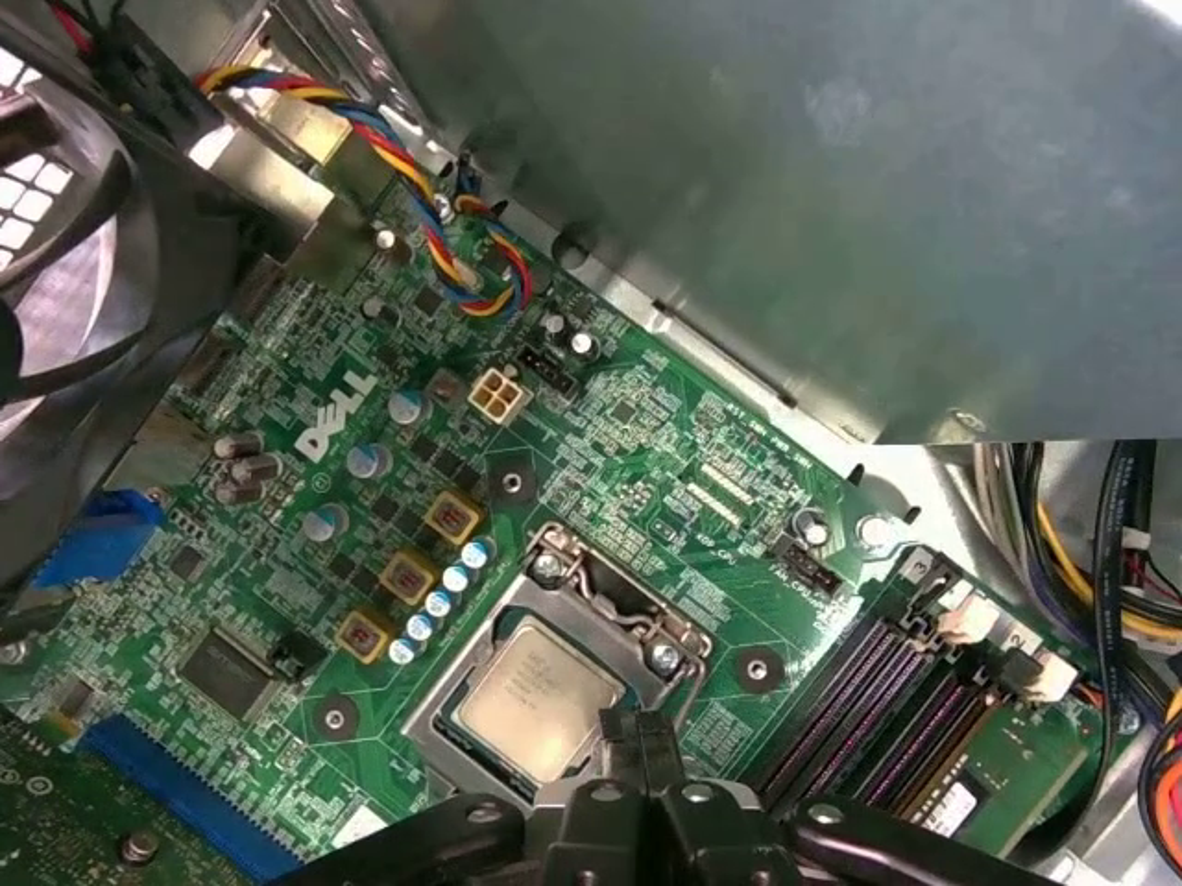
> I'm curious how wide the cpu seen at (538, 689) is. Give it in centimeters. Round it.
Close to 3 centimeters.
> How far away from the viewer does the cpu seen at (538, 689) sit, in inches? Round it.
Estimated at 7 inches.
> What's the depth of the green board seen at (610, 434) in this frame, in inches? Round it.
Approximately 7 inches.
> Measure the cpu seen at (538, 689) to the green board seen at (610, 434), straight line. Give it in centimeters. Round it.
~6 centimeters
